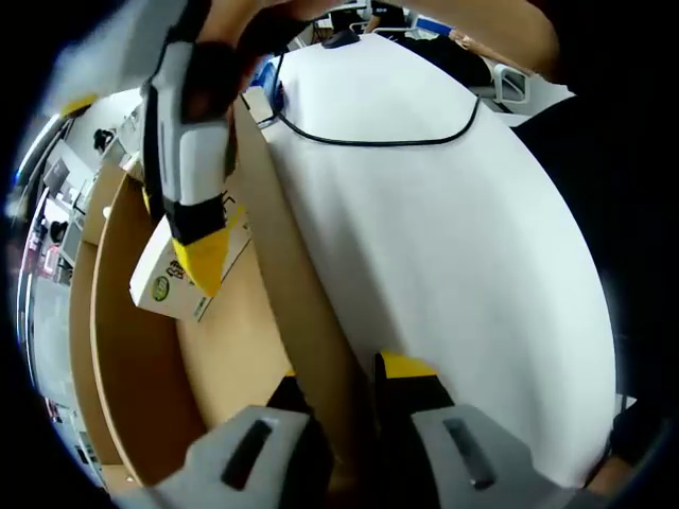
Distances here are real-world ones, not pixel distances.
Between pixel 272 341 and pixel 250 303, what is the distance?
0.033m

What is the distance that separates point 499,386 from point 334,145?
0.239 meters

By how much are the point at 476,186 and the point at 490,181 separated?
0.64 inches

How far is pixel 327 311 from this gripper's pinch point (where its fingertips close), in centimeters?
2.4

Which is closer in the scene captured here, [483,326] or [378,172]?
[483,326]

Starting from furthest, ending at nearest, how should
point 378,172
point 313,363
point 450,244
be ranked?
point 378,172
point 450,244
point 313,363

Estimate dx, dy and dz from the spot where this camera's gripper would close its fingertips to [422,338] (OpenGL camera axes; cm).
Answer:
(4.4, 0.1, -0.2)

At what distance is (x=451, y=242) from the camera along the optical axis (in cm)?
14.4

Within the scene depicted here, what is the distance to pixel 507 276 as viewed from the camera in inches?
5.06

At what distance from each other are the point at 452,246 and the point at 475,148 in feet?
0.359

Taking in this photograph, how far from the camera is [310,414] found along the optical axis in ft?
0.199

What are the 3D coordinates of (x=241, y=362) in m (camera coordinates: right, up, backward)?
(-0.080, -0.074, -0.132)

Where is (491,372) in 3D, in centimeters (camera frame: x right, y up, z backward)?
(8.7, -7.3, -10.9)

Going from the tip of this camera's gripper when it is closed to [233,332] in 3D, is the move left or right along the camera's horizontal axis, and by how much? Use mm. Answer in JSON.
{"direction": "left", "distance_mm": 86}

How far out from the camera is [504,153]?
0.165 m

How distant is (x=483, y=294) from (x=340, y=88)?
0.300 m

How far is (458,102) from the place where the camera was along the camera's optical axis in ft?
0.658

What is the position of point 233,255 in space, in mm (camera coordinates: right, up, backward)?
(-97, 2, -162)

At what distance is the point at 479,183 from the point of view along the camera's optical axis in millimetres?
157

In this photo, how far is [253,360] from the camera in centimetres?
13.1

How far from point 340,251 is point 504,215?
0.130 meters

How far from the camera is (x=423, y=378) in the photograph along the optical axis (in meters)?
0.080

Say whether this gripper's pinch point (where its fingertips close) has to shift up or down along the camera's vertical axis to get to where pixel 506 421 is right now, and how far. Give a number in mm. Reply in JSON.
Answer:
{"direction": "down", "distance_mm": 59}

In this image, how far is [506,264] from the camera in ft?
0.431

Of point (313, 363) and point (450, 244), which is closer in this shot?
point (313, 363)

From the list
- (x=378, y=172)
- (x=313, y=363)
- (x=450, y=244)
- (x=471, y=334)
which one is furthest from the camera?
(x=378, y=172)

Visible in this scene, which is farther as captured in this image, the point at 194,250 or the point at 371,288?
the point at 371,288
